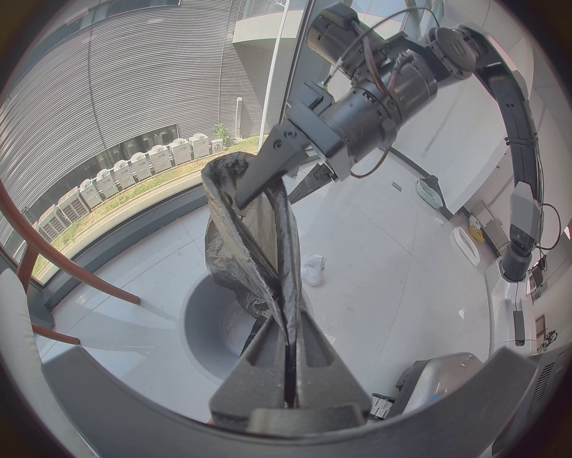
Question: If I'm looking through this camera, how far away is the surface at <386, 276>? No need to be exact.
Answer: The estimated depth of the surface at <386, 276> from the camera is 24 inches.

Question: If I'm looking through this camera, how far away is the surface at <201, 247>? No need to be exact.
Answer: The estimated depth of the surface at <201, 247> from the camera is 21 inches.

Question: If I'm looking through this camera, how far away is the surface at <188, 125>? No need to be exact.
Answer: The estimated depth of the surface at <188, 125> from the camera is 18 inches.

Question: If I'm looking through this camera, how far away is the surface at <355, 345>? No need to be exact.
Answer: The estimated depth of the surface at <355, 345> from the camera is 17 inches.

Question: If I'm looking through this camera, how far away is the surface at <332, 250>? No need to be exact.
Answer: The estimated depth of the surface at <332, 250> from the camera is 26 inches.

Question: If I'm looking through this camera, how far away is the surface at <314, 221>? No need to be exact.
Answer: The estimated depth of the surface at <314, 221> from the camera is 29 inches.

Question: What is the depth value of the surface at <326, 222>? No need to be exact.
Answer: The distance between the camera and the surface at <326, 222> comes out to 30 inches.

